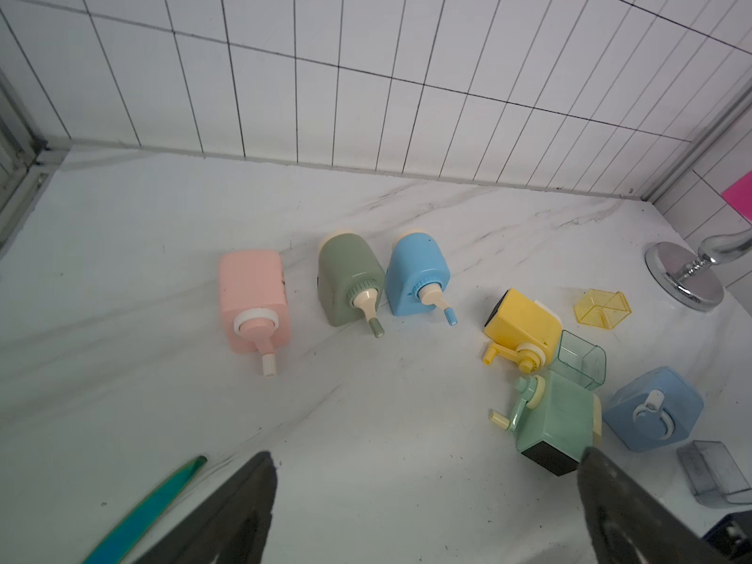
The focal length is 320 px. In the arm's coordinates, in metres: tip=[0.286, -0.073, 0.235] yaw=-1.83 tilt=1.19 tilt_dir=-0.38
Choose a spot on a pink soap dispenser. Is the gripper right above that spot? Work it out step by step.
Pink soap dispenser: at (253, 286)
Where the gripper would land: (338, 531)
Gap right in the image ≈ -0.103 m
Gap up in the image ≈ 0.151 m
Image right, in the arm's axes = (cos(yaw), sin(yaw)) = (cos(-1.83), sin(-1.83)) = (-0.256, -0.967)
Image up, in the arm's axes = (-sin(yaw), cos(yaw)) = (0.967, -0.256)
Move = gap right · image right + gap up · image up = -0.103 · (-0.256, -0.967) + 0.151 · (0.967, -0.256) = (0.172, 0.061) m
Goal = tip + move = (0.286, -0.073) + (0.172, 0.061) = (0.458, -0.012) m
Distance to move = √(0.172² + 0.061²) = 0.182 m
Lined up (within 0.02 m)? 0.182 ≥ 0.02, so no
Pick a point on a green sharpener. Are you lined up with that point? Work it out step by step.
Green sharpener: at (350, 271)
Where the gripper would land: (338, 531)
Gap right in the image ≈ -0.025 m (as if seen from straight overhead; perspective puts the point's pixel right of the landing spot)
Gap up in the image ≈ 0.183 m
Image right, in the arm's axes = (cos(yaw), sin(yaw)) = (cos(-1.83), sin(-1.83)) = (-0.256, -0.967)
Image up, in the arm's axes = (-sin(yaw), cos(yaw)) = (0.967, -0.256)
Move = gap right · image right + gap up · image up = -0.025 · (-0.256, -0.967) + 0.183 · (0.967, -0.256) = (0.183, -0.023) m
Goal = tip + move = (0.286, -0.073) + (0.183, -0.023) = (0.469, -0.096) m
Distance to move = √(0.183² + (-0.023)²) = 0.184 m
Lined up (within 0.02 m)? 0.184 ≥ 0.02, so no
